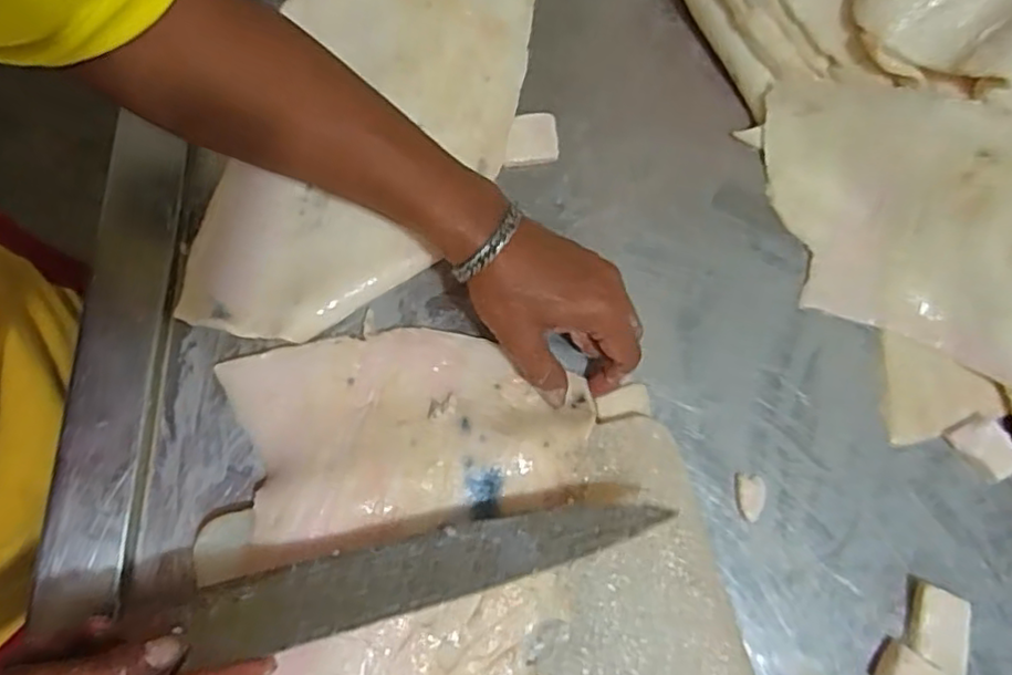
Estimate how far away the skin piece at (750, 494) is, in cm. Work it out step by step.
Edges: (750, 474), (750, 522)
True size ≈ 3.0 cm
Size in pixels = 522 − 474 = 48 px
Focal length ≈ 710 px
Distance = focal length × true size ÷ size in pixels = 710 × 3.0 ÷ 48 = 44.4 cm
